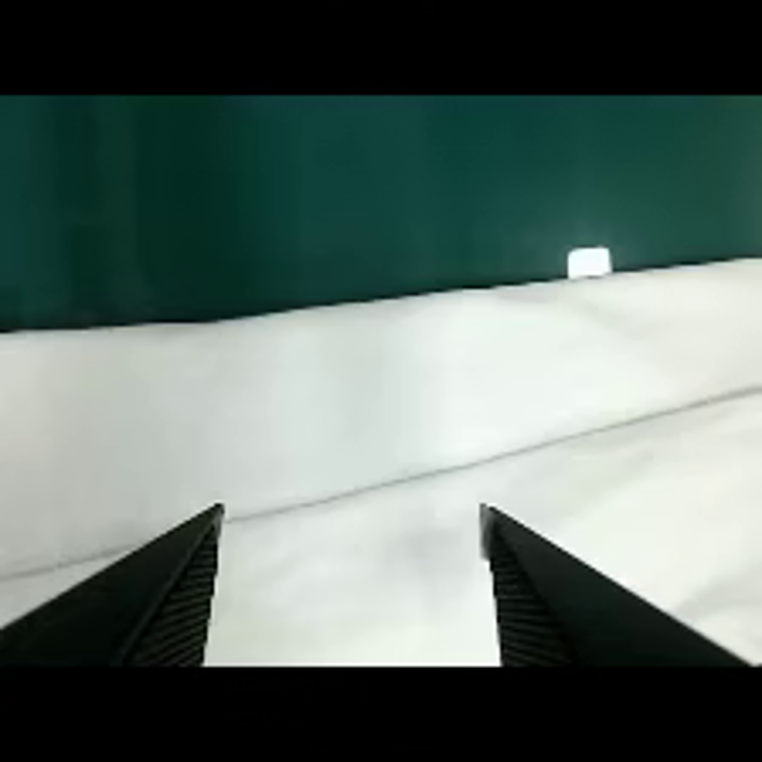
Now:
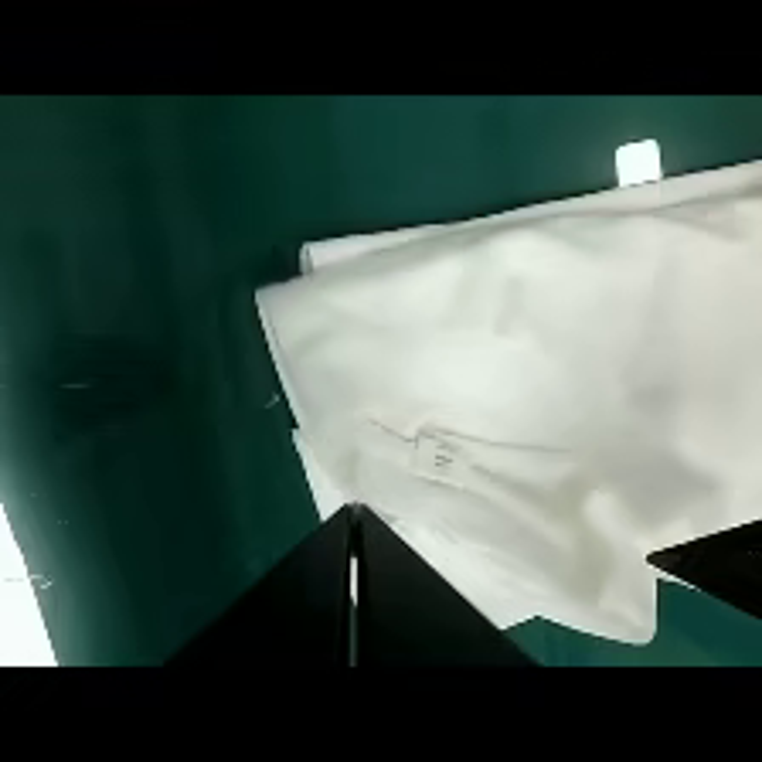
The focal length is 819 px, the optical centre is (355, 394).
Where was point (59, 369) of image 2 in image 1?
out of view
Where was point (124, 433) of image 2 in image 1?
out of view
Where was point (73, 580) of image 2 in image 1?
out of view
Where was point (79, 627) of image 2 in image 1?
out of view
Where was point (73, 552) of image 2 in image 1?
out of view
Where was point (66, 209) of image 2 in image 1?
out of view
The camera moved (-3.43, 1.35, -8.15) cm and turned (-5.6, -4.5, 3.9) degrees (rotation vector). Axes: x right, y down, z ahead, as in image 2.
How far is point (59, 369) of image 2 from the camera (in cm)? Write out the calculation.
In image 1: out of view, so can't triangulate
Depth ≈ 31.8 cm
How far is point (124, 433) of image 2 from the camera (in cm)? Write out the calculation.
In image 1: out of view, so can't triangulate
Depth ≈ 33.0 cm
